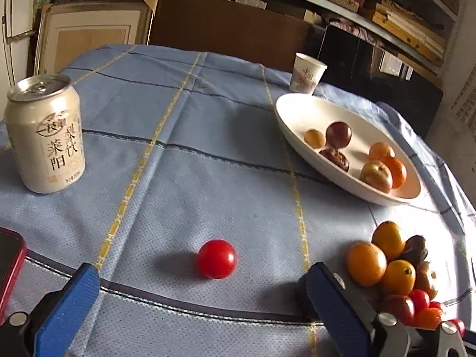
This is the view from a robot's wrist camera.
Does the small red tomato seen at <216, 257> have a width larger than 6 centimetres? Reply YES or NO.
NO
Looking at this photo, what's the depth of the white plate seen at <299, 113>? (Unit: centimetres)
approximately 37.5 centimetres
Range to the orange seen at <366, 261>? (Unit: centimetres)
approximately 17.6 centimetres
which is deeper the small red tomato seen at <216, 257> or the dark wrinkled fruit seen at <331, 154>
the dark wrinkled fruit
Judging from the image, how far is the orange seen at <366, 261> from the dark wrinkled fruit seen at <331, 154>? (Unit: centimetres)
approximately 14.1 centimetres
